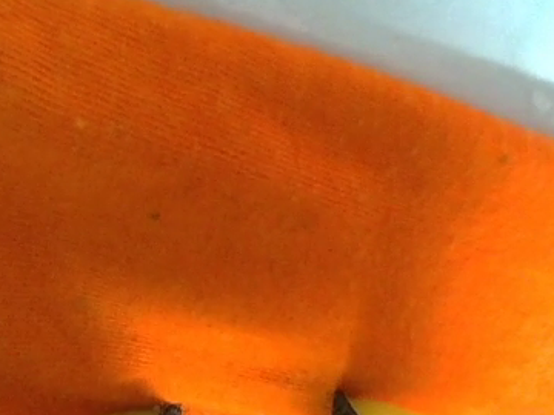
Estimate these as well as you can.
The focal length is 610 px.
Prompt: how far is it pixel (320, 309) to pixel (325, 289)
[mm]
Response: roughly 3 millimeters

Prompt: how far is it pixel (163, 3) to pixel (76, 199)
[mm]
Response: roughly 26 millimeters

Prompt: how far is it pixel (479, 56) to pixel (474, 26)
[mm]
Response: roughly 4 millimeters

Prompt: Please tell me the depth of pixel (325, 289) as seen from the camera. [mm]
Response: roughly 85 millimeters

Prompt: How far is pixel (76, 199) from where the picture was taken? [mm]
Response: roughly 72 millimeters

Prompt: Please report the distance between the lens and pixel (163, 3). [mm]
Response: roughly 64 millimeters

